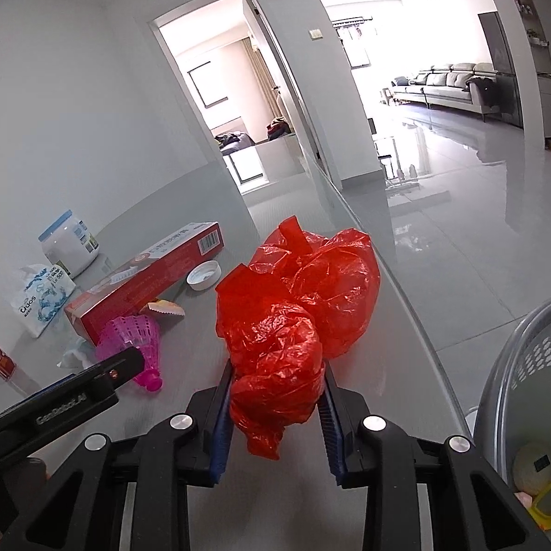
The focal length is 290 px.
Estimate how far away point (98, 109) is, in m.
1.227
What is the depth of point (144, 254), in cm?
29.4
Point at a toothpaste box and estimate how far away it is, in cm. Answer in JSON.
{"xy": [141, 278], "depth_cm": 26.7}
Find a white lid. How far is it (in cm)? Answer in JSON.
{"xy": [206, 274], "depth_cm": 31.9}
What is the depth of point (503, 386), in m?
0.133
